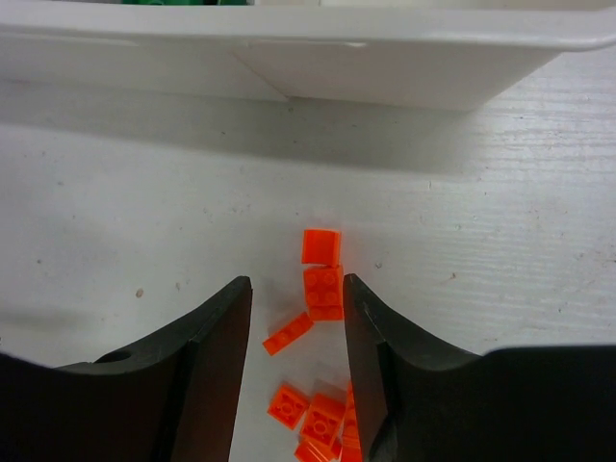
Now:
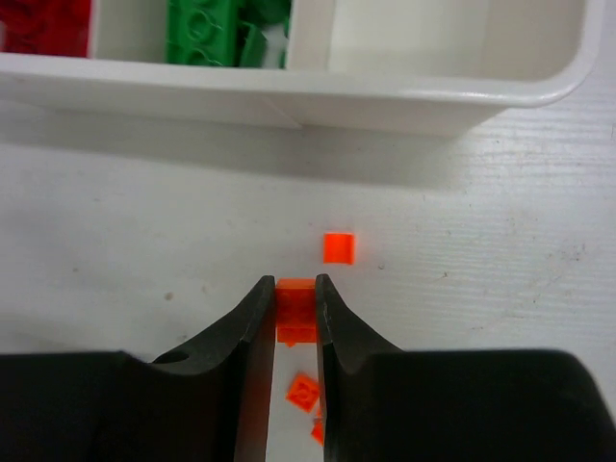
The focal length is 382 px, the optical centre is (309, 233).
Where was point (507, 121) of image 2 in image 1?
[534, 92]
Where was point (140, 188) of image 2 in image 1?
[106, 170]
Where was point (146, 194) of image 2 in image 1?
[114, 178]
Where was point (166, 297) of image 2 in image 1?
[137, 294]
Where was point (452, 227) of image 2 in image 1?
[463, 220]
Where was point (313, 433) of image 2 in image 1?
[297, 452]
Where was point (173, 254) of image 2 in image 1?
[143, 246]
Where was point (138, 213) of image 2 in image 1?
[104, 199]
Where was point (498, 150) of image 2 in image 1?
[521, 128]
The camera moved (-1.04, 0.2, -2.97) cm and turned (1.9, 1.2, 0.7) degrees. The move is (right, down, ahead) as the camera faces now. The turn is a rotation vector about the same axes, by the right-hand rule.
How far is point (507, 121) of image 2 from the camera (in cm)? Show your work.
In image 1: (534, 92)
Lens distortion: small
With the camera's turn undone = (534, 92) rotated by (-1.9, -1.2, -0.7) degrees = (519, 105)
Parallax in y = 105 - 121 = -16 px
Pixels from centre = 105 - 233 = -128 px
Depth = (focal length × move down - pixels from centre × move ahead) / parallax = (382 × 0.2 - (-128) × (-2.97)) / (-16) = (76.4 - 380.16) / (-16) = -303.76 / (-16) = 19.0 cm
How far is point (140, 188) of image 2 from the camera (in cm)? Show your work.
In image 1: (106, 170)
Lens distortion: small
With the camera's turn undone = (106, 170) rotated by (-1.9, -1.2, -0.7) degrees = (96, 185)
Parallax in x = 96 - 140 = -44 px
Pixels from centre = 96 - 309 = -213 px
Depth = (focal length × move right - pixels from centre × move ahead) / parallax = (382 × (-1.04) - (-213) × (-2.97)) / (-44) = (-397.28 - 632.61) / (-44) = -1029.89 / (-44) = 23.4 cm
